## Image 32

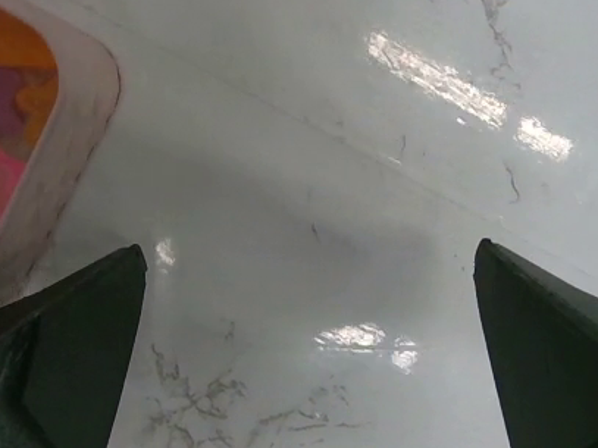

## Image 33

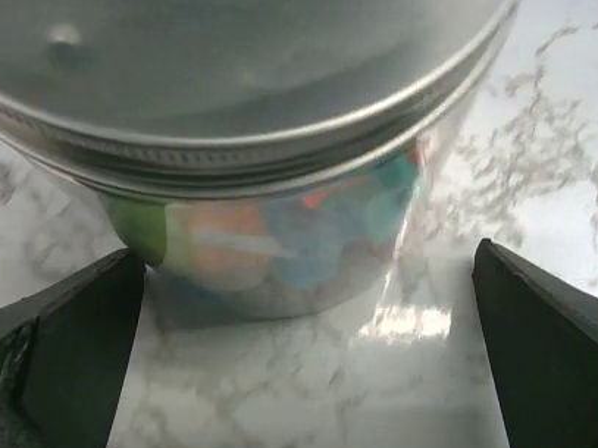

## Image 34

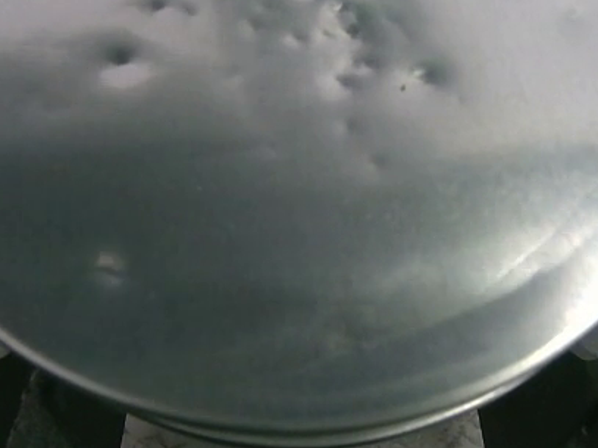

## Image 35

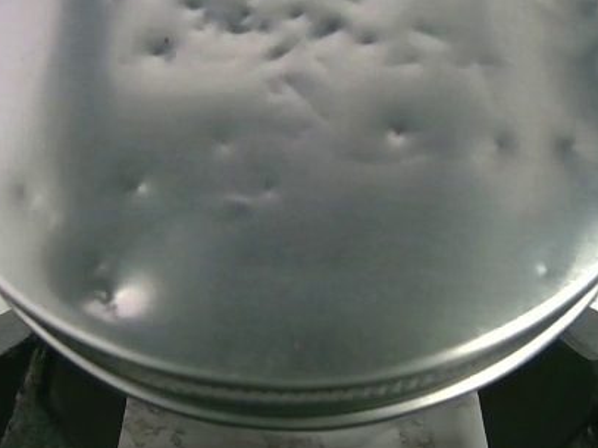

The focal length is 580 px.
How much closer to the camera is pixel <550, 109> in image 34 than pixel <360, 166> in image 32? 4.1 in
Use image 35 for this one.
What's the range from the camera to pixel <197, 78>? 2.4 in
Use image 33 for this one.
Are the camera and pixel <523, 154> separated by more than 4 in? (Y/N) Y
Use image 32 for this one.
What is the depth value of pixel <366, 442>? 7.2 in
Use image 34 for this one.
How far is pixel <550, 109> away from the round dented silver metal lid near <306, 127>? 1.1 in
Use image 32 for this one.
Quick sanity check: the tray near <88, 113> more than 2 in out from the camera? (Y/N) Y
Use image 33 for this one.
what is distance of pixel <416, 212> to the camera 6.3 in
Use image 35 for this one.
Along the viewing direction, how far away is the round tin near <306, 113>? 2.3 in
